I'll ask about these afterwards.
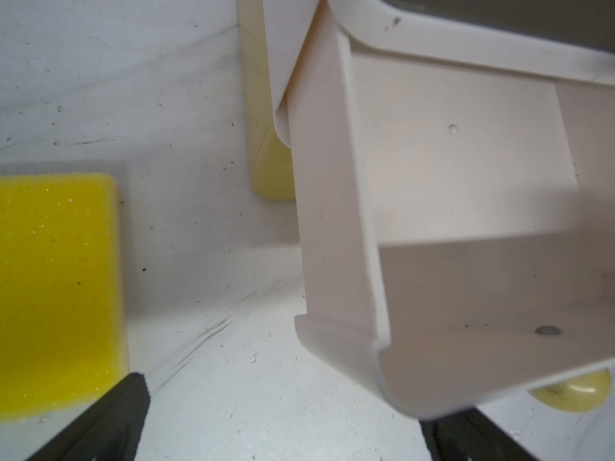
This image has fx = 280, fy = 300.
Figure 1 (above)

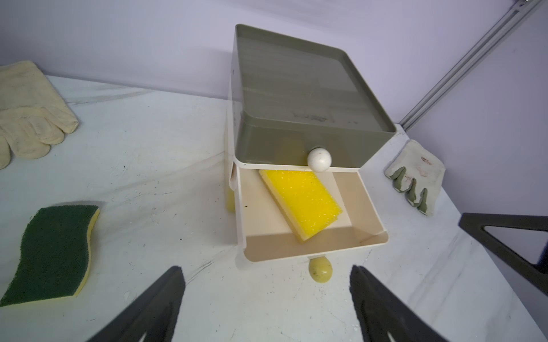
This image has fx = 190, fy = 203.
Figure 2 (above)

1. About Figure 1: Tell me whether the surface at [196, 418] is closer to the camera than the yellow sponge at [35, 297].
no
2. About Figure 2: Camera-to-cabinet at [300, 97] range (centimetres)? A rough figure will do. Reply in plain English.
Depth: 24 cm.
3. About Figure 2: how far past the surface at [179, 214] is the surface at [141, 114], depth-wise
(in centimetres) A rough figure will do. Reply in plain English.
Looks like 9 cm.
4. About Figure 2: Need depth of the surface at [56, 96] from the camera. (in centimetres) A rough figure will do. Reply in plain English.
About 39 cm from the camera.
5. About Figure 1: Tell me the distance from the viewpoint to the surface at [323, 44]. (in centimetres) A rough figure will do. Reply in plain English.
I'd estimate 8 cm.
